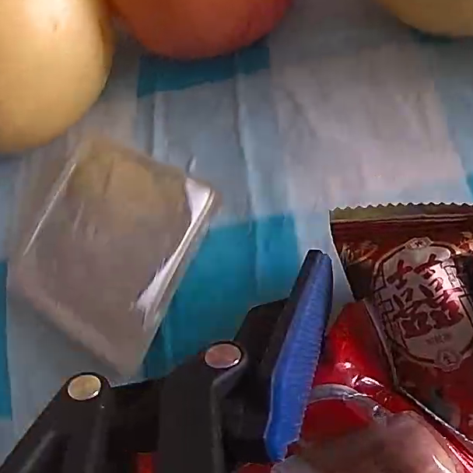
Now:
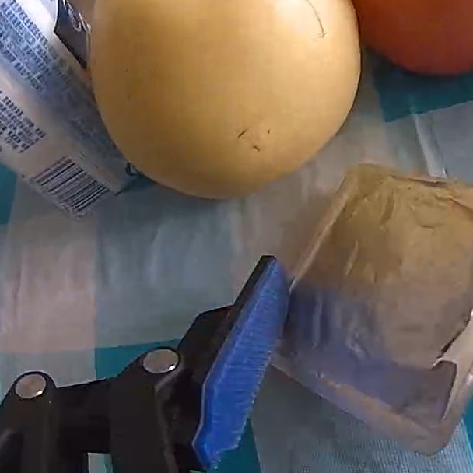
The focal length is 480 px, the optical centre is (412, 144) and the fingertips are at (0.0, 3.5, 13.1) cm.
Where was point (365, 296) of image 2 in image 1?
[85, 249]
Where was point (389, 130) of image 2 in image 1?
[138, 105]
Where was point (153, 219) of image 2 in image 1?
out of view
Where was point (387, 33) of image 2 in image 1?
[137, 23]
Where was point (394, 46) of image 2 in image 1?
[144, 34]
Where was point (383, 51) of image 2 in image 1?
[140, 39]
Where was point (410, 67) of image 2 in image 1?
[159, 52]
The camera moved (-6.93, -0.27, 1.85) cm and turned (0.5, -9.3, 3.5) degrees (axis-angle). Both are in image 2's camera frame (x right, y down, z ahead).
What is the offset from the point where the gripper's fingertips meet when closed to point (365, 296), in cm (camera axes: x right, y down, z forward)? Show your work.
In image 1: (85, 249)
Lens distortion: too large to triangulate
Depth ≈ 10.9 cm
Right of the camera ≈ -1.1 cm
Down from the camera ≈ 3.6 cm
From the fingertips = (right, down, depth) - fingertips = (-1.1, 3.6, 10.9) - (0.0, 3.5, 13.1) = (-1.1, 0.1, -2.2) cm
Between the fingers? yes
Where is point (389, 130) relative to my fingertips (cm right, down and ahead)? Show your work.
In image 1: (138, 105)
Lens distortion: too large to triangulate
Depth ≈ 15.4 cm
Right of the camera = (x - centre x) × depth / focal length = (389 - 412) × 15.4 / 480 = -0.7 cm
Down from the camera = (y - centre y) × depth / focal length = (130 - 144) × 15.4 / 480 = -0.4 cm
From the fingertips = (right, down, depth) - fingertips = (-0.7, -0.4, 15.4) - (0.0, 3.5, 13.1) = (-0.7, -3.9, 2.3) cm
Between the fingers? no
